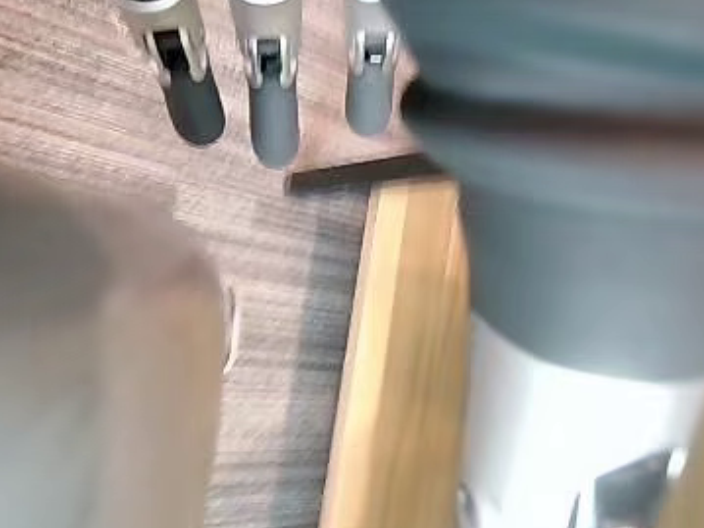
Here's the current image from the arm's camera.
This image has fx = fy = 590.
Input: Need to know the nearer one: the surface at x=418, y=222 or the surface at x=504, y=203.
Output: the surface at x=504, y=203
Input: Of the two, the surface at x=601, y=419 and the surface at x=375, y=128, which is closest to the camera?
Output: the surface at x=601, y=419
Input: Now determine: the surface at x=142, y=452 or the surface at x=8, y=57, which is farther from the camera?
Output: the surface at x=8, y=57
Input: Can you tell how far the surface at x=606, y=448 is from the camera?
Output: 65 mm
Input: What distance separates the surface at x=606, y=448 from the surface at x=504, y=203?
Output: 28 mm
